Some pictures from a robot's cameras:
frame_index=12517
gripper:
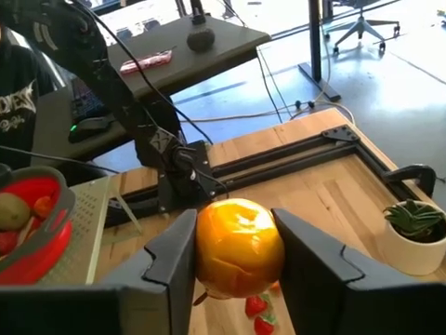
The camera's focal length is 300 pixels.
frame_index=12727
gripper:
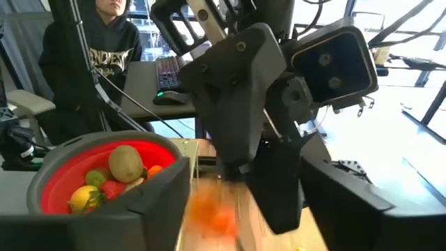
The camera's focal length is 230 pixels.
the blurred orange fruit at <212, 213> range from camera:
0.543 m
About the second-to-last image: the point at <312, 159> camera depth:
0.641 m
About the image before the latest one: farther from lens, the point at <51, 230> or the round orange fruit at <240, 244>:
the point at <51, 230>
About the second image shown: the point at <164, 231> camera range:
0.072 m
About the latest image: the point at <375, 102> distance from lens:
3.287 m
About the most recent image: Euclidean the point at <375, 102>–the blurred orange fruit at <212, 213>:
3.563 m
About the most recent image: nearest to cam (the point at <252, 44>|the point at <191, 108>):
the point at <252, 44>
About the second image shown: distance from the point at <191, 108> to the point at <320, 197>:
0.790 m
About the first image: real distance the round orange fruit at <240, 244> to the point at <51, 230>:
0.327 m
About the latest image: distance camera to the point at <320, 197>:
0.087 m
